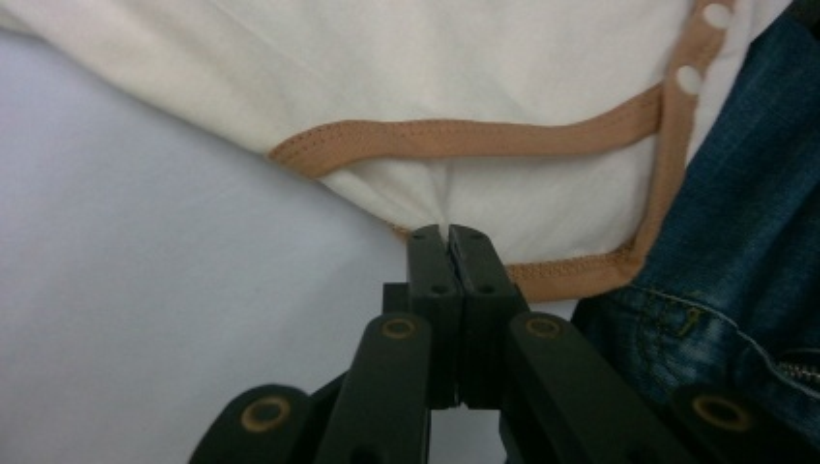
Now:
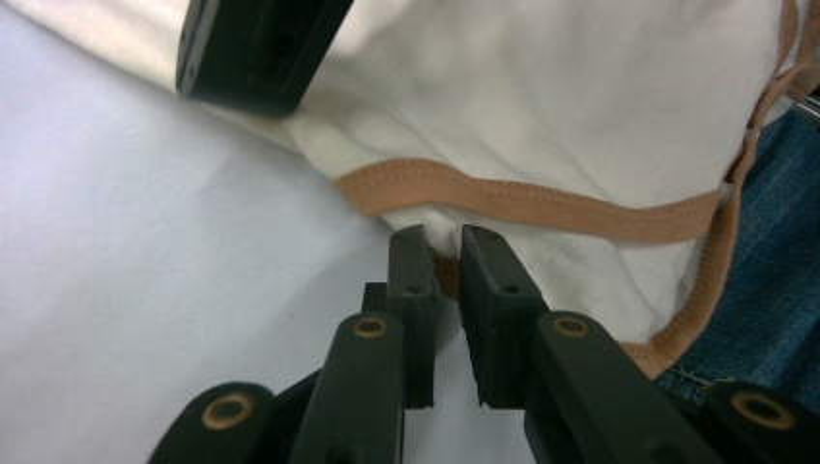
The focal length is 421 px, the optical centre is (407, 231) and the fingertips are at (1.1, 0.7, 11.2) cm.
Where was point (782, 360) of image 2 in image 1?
[747, 268]
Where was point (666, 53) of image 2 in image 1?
out of view
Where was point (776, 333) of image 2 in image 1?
[742, 243]
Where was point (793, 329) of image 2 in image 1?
[759, 237]
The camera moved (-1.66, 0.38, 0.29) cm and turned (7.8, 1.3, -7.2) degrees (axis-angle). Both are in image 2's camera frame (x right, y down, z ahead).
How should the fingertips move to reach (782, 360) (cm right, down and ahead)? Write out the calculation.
In image 1: (747, 268)
Lens distortion: small
Corrected for the turn = (747, 268) rotated by (-7.8, -1.3, 7.2) degrees = (730, 368)
Shift in x = 730 - 782 = -52 px
Pixels from centre = 730 - 407 = 323 px
Depth = (focal length × move right - pixels from centre × move ahead) / shift = (421 × (-1.66) - 323 × 0.29) / (-52) = (-698.86 - 93.67) / (-52) = -792.53 / (-52) = 15.2 cm
Right of the camera ≈ 13.7 cm
Down from the camera ≈ 4.7 cm
From the fingertips = (right, down, depth) - fingertips = (13.7, 4.7, 15.2) - (1.1, 0.7, 11.2) = (12.6, 4.0, 4.0) cm
Would closing now pinch that exact spot? no
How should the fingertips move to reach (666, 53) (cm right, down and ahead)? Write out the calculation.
In image 1: out of view, so can't triangulate
Depth ≈ 13.4 cm
Right of the camera ≈ 8.4 cm
Down from the camera ≈ -5.8 cm
From the fingertips = (right, down, depth) - fingertips = (8.4, -5.8, 13.4) - (1.1, 0.7, 11.2) = (7.3, -6.5, 2.2) cm
Would closing now pinch that exact spot? no
